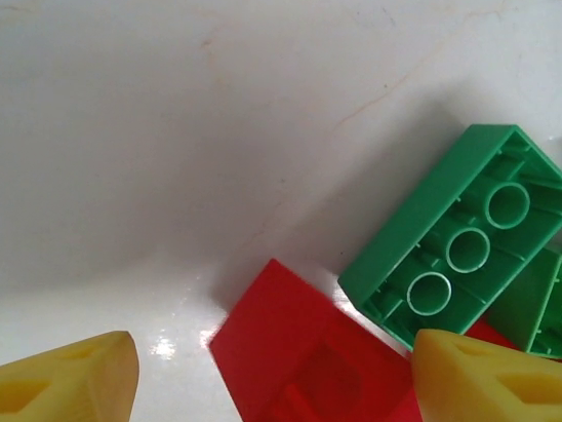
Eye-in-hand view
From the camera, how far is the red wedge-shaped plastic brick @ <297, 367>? 9.7 cm
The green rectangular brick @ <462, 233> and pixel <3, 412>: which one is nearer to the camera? pixel <3, 412>
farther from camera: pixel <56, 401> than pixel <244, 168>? no
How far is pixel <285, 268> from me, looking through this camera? 12.2 cm
